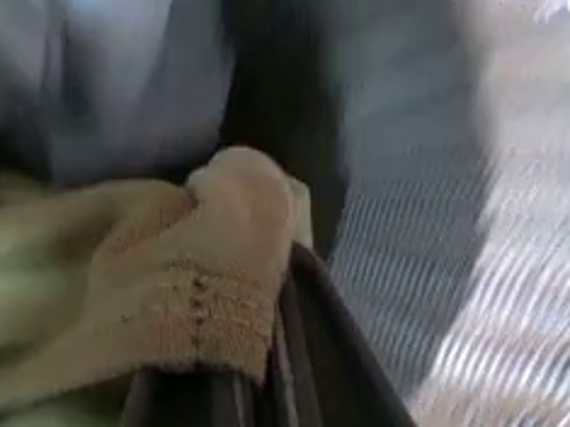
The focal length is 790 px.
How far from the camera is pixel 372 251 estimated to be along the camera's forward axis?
59.6 cm

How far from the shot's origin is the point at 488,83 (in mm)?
502

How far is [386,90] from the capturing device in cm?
59.8

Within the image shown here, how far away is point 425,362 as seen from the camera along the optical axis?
48.8 cm

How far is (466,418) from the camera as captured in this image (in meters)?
0.43

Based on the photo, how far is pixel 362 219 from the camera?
0.62 metres

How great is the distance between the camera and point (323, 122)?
0.68 metres

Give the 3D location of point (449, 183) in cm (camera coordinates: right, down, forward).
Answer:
(10.6, -1.9, 53.9)

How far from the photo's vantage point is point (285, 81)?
696mm

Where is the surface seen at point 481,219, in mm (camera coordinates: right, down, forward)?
(118, 5, 504)

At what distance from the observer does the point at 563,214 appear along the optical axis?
0.45 metres

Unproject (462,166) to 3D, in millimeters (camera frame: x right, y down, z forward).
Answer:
(111, -29, 528)
